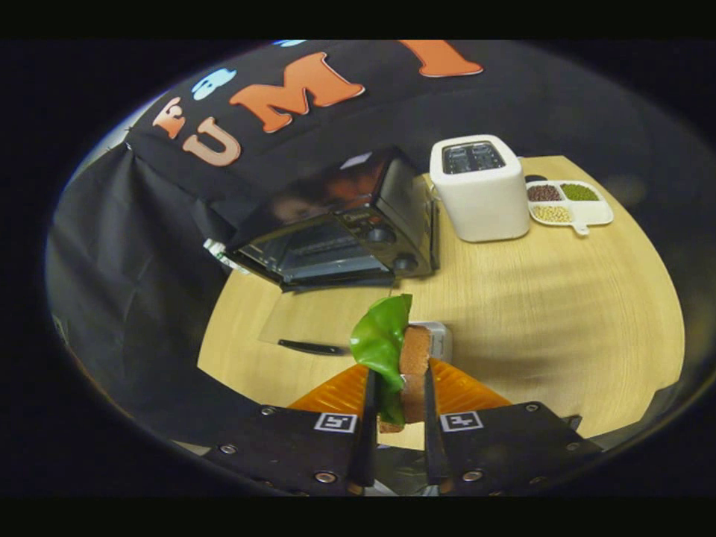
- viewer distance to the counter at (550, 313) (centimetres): 25
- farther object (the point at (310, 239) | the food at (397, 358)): point at (310, 239)
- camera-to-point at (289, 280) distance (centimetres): 53
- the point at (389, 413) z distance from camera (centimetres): 11
